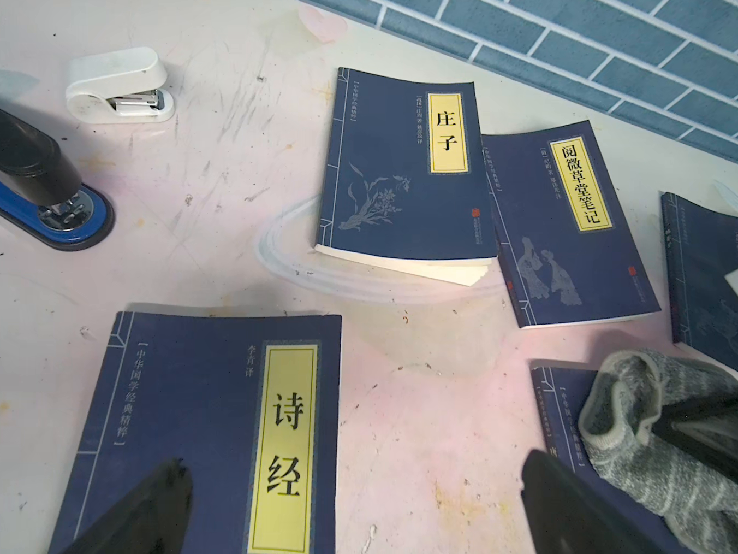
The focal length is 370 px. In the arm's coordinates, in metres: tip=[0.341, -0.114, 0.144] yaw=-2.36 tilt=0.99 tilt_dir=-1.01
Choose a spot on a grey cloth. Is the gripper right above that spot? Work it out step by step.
Grey cloth: pixel (722, 522)
Where the gripper would land: (293, 462)
Error right in the image ≈ 0.285 m
Error up in the image ≈ -0.035 m
Image right, in the arm's axes = (cos(yaw), sin(yaw)) = (cos(-2.36), sin(-2.36)) = (-0.710, -0.704)
Image up, in the arm's axes = (-sin(yaw), cos(yaw)) = (0.704, -0.710)
Move = error right × image right + error up × image up = 0.285 × (-0.710, -0.704) + (-0.035) × (0.704, -0.710) = (-0.227, -0.176) m
Target = tip + move = (0.341, -0.114) + (-0.227, -0.176) = (0.114, -0.290) m
Distance to move = √((-0.227)² + (-0.176)²) = 0.287 m
Lined up (within 0.02 m)? 0.287 ≥ 0.02, so no
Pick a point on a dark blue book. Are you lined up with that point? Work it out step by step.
Dark blue book: pixel (213, 392)
Where the gripper would land: (293, 462)
Error right in the image ≈ -0.042 m
Error up in the image ≈ 0.032 m
Image right, in the arm's axes = (cos(yaw), sin(yaw)) = (cos(-2.36), sin(-2.36)) = (-0.710, -0.704)
Image up, in the arm's axes = (-sin(yaw), cos(yaw)) = (0.704, -0.710)
Move = error right × image right + error up × image up = -0.042 × (-0.710, -0.704) + 0.032 × (0.704, -0.710) = (0.052, 0.007) m
Target = tip + move = (0.341, -0.114) + (0.052, 0.007) = (0.393, -0.107) m
Distance to move = √(0.052² + 0.007²) = 0.052 m
Lined up (within 0.02 m)? 0.052 ≥ 0.02, so no
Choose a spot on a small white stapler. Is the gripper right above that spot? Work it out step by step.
Small white stapler: pixel (114, 92)
Where the gripper would land: (293, 462)
Error right in the image ≈ -0.134 m
Error up in the image ≈ 0.206 m
Image right, in the arm's axes = (cos(yaw), sin(yaw)) = (cos(-2.36), sin(-2.36)) = (-0.710, -0.704)
Image up, in the arm's axes = (-sin(yaw), cos(yaw)) = (0.704, -0.710)
Move = error right × image right + error up × image up = -0.134 × (-0.710, -0.704) + 0.206 × (0.704, -0.710) = (0.240, -0.052) m
Target = tip + move = (0.341, -0.114) + (0.240, -0.052) = (0.581, -0.166) m
Distance to move = √(0.240² + (-0.052)²) = 0.246 m
Lined up (within 0.02 m)? 0.246 ≥ 0.02, so no
